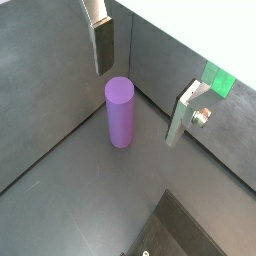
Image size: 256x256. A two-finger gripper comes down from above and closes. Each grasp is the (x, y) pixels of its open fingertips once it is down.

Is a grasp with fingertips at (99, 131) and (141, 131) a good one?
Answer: No

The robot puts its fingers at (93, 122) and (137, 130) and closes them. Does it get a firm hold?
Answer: No

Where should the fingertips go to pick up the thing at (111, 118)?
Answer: [[100, 107], [139, 105]]

